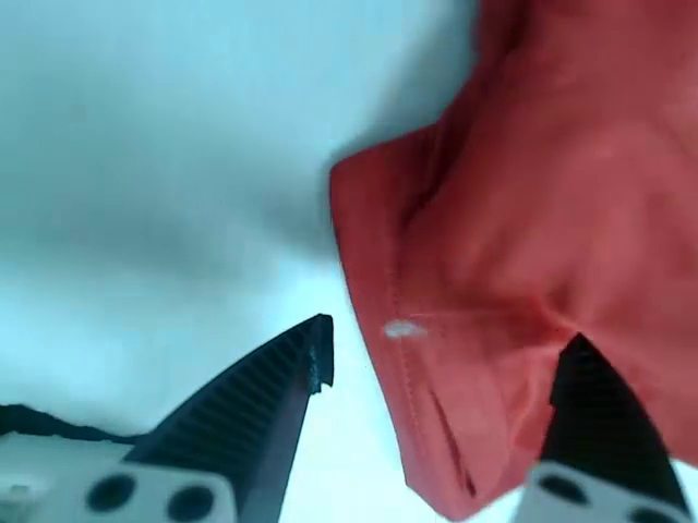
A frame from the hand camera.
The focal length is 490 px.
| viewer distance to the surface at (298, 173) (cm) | 13 |
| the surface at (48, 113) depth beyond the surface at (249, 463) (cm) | 4 |
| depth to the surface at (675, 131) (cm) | 13 |
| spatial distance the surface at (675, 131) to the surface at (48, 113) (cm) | 16 |
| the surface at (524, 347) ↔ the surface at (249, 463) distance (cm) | 9 |
